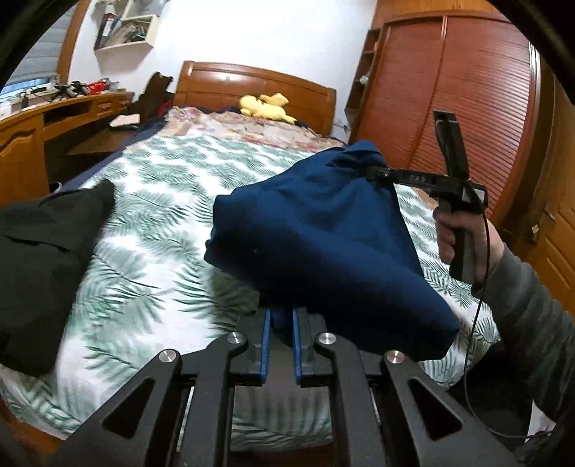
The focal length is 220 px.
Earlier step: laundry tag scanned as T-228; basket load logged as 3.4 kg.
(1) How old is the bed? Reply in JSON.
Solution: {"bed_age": null, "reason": "can't tell from the photo"}
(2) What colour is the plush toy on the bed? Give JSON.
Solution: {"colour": "yellow"}
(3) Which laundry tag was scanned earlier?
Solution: The laundry tag scanned earlier was T-228.
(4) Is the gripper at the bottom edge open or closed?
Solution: The gripper looks nearly closed, with only a narrow gap between its jaws.
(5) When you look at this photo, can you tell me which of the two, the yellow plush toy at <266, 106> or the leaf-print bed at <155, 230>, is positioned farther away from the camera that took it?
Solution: yellow plush toy
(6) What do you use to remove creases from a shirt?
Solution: A clothes iron or steamer
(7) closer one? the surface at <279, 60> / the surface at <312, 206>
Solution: surface at <312, 206>
